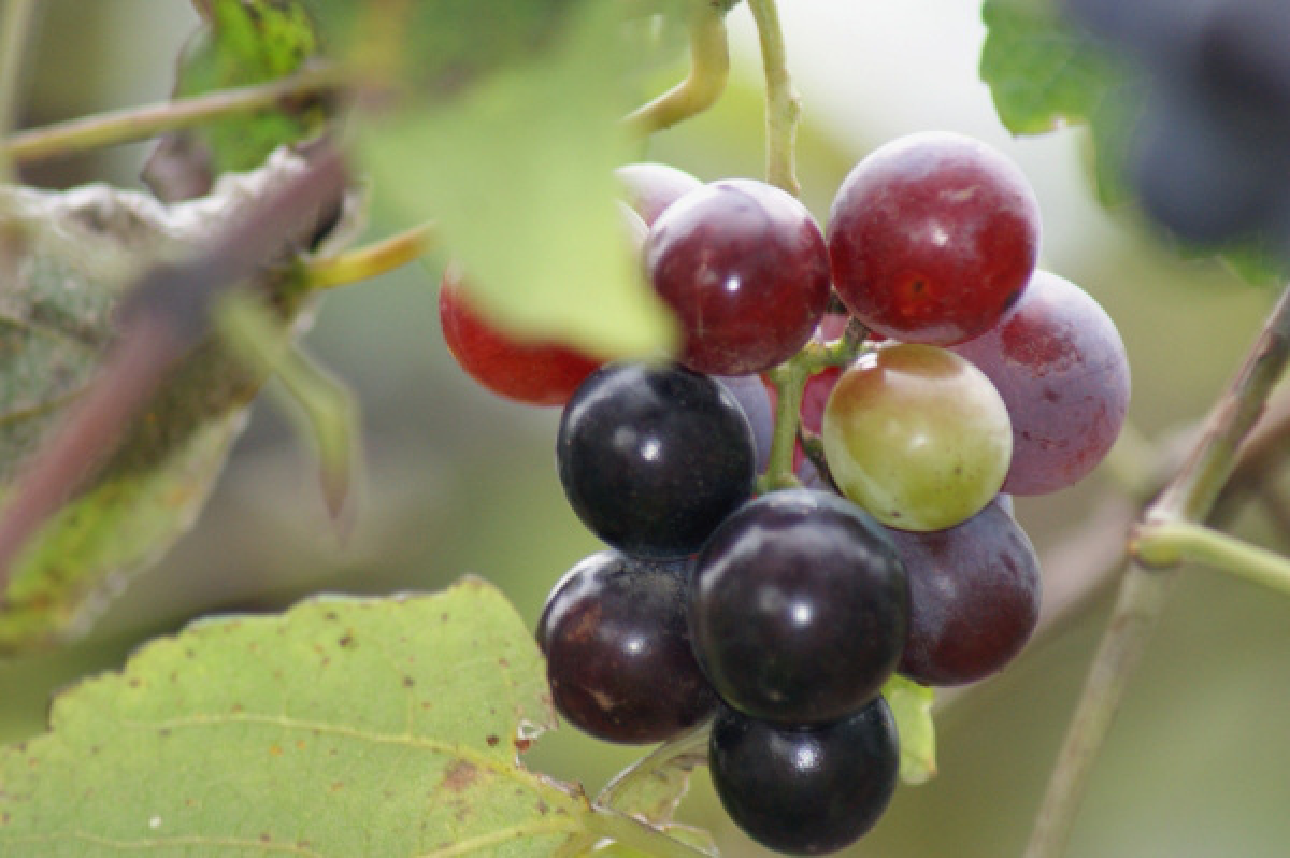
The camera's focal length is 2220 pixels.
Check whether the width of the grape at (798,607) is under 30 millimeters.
yep

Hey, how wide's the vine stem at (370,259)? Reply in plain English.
Maybe 3 millimeters.

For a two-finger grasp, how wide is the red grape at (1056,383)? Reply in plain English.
16 millimeters

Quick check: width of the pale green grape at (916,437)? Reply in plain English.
About 14 millimeters across.

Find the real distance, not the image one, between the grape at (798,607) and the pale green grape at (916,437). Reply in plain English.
They're about 16 millimeters apart.

